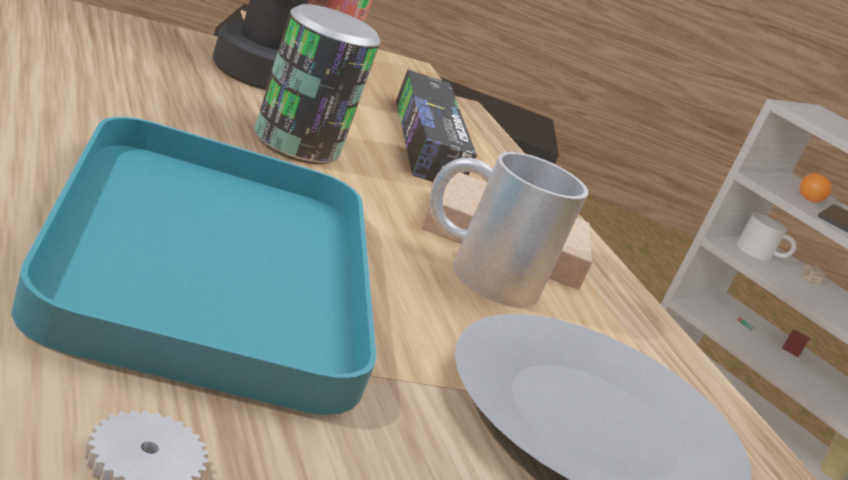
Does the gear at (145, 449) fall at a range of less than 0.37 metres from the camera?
No.
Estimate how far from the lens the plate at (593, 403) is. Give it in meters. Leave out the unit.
0.656
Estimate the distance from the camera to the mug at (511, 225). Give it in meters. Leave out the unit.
0.723
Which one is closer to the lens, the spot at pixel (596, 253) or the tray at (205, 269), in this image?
tray at (205, 269)
